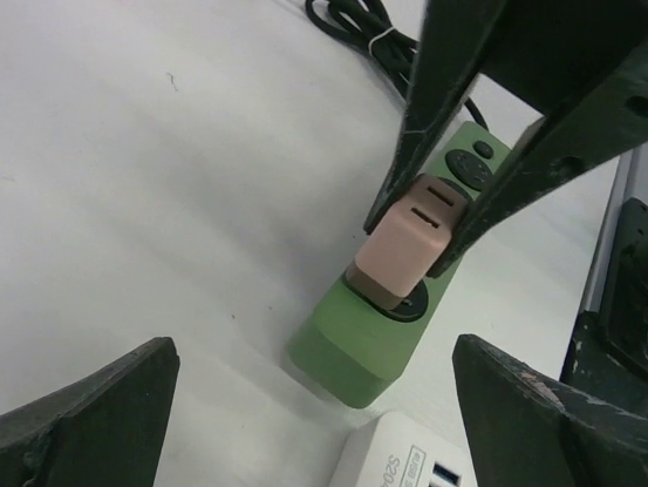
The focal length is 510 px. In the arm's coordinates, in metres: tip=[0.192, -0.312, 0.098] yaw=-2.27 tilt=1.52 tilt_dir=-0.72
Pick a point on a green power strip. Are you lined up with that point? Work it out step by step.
Green power strip: at (353, 345)
Spot straight below the gripper: (244, 444)
Offset right in the image ≈ 0.031 m
Offset up in the image ≈ 0.029 m
Image right, in the arm's axes = (cos(yaw), sin(yaw)) = (cos(-2.27), sin(-2.27)) = (-0.644, -0.765)
Image up, in the arm's axes = (-sin(yaw), cos(yaw)) = (0.765, -0.644)
Move = offset right × image right + offset up × image up = 0.031 × (-0.644, -0.765) + 0.029 × (0.765, -0.644) = (0.002, -0.042) m
Target = tip + move = (0.192, -0.312) + (0.002, -0.042) = (0.194, -0.354) m
Length of the move = √(0.002² + (-0.042)²) = 0.042 m
Lined up (within 0.02 m)? 0.042 ≥ 0.02, so no
